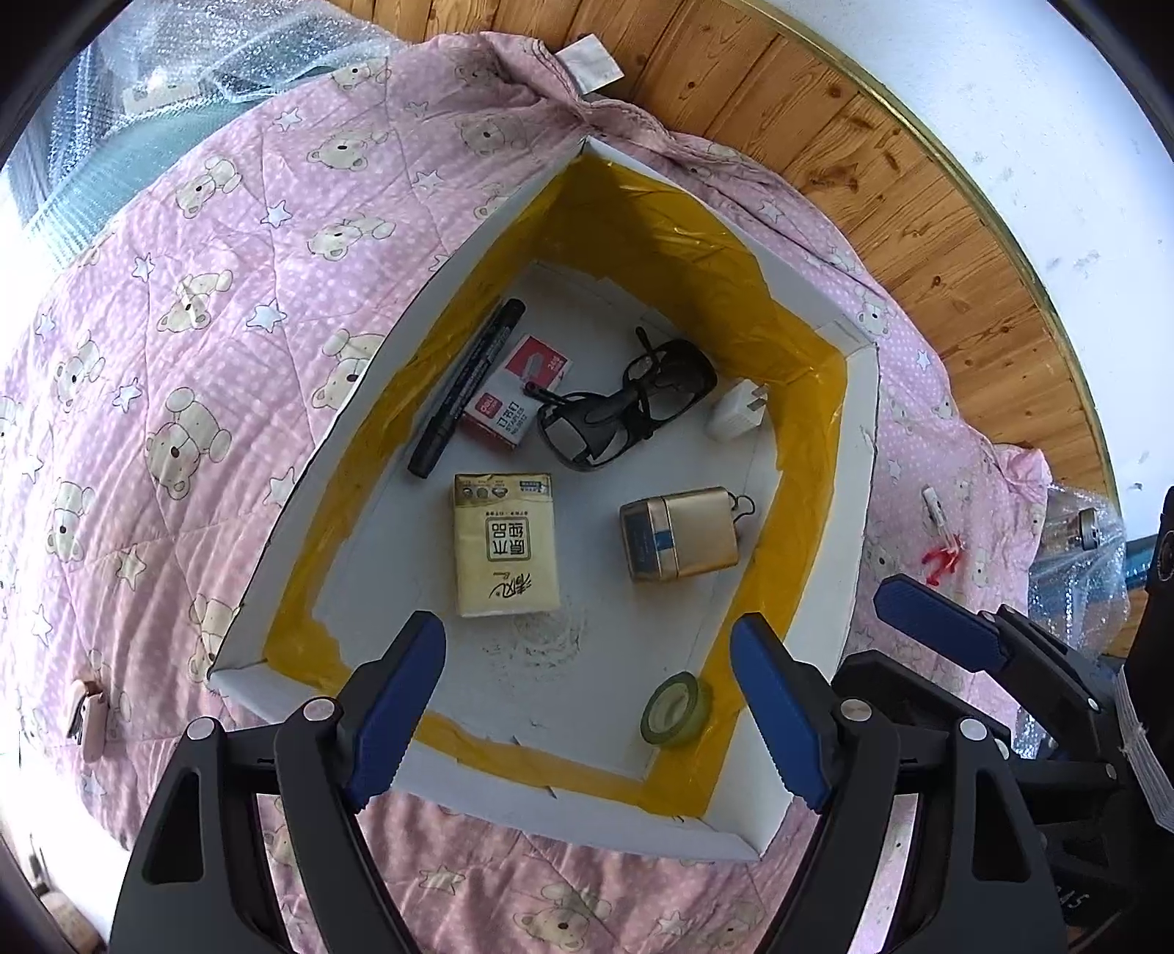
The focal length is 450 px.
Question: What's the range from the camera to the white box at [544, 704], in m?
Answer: 0.242

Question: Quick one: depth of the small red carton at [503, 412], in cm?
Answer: 25.7

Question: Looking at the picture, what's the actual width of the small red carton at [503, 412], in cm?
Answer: 3.6

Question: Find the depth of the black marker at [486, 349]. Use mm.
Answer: 263

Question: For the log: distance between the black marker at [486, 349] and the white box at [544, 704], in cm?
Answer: 21.5

